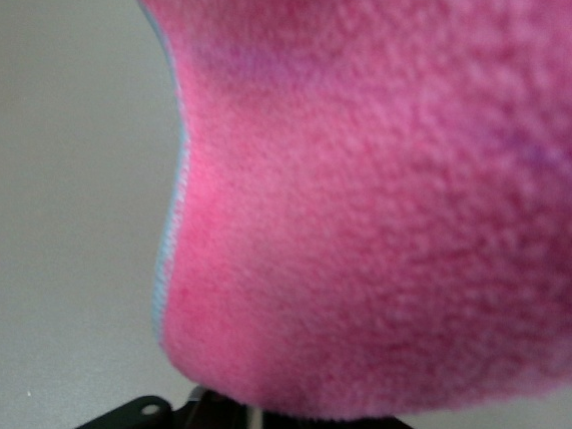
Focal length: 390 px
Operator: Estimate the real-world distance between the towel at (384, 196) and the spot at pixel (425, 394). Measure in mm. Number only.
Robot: 42
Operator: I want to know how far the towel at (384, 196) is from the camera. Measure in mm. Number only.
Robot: 66
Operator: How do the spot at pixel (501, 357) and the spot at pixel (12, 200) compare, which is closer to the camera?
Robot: spot at pixel (501, 357)
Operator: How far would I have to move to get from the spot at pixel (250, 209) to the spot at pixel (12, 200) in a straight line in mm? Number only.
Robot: 281
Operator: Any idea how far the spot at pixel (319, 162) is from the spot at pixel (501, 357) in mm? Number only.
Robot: 48
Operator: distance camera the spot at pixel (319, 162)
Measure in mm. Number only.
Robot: 72
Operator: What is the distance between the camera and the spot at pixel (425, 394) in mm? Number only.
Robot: 77
